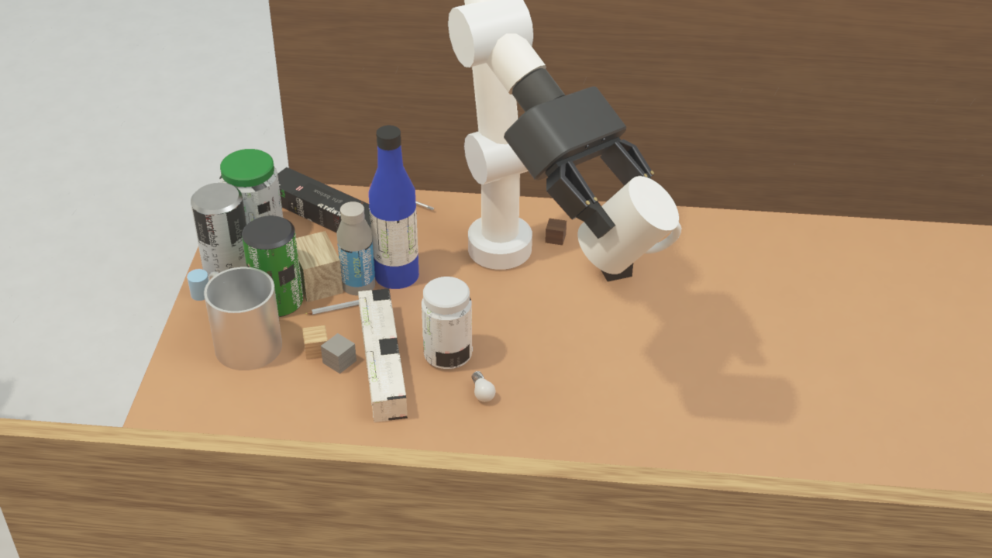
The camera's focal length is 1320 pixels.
**Guess how far the block at column 339, row 353 is from the lens. A rough figure will do. Reply in plain English.**
The block at column 339, row 353 lies at roughly 1.6 m from the camera.

**Depth estimate for the point at column 415, row 289, please. A rough figure will do. Reply in plain English.**
The scene depth at the point at column 415, row 289 is 1.8 m.

**I need to know which of the mug at column 633, row 227 and the box at column 382, row 356 is farther from the camera. Reply in plain English.**
Depth comparison of the mug at column 633, row 227 and the box at column 382, row 356: the farther is the box.

**In this picture, how far from the camera is the can at column 276, row 258? A rough figure will do. Reply in plain English.**
The distance from the camera to the can at column 276, row 258 is 1.6 m.

**Camera-to-point at column 314, row 191 range? A rough figure will do. Reply in plain English.**
The point at column 314, row 191 appears at a camera distance of 1.9 m.

**the depth at the point at column 191, row 246? A rough figure will do. Reply in plain English.**
The photo places the point at column 191, row 246 at a depth of 3.2 m.

